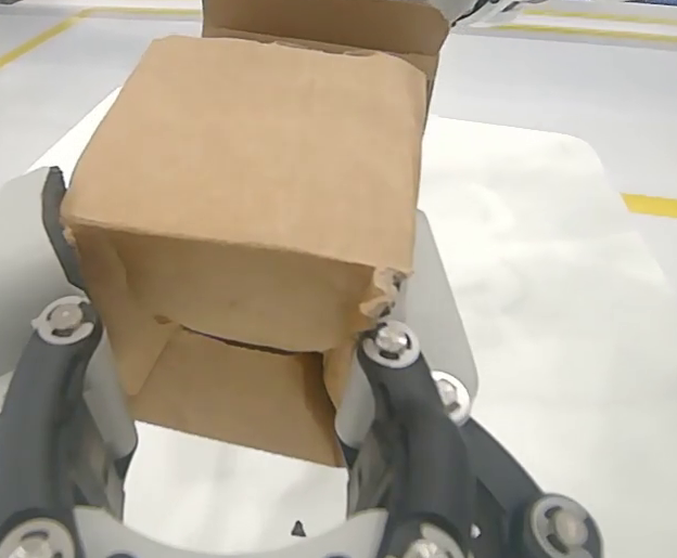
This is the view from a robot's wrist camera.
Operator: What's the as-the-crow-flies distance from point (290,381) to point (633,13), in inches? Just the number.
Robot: 138.2
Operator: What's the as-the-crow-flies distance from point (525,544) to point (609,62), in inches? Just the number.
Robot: 112.8
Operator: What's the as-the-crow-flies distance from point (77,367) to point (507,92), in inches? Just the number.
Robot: 93.2
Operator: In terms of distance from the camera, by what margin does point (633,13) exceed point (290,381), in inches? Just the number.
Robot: 109.1
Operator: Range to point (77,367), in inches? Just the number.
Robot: 3.1
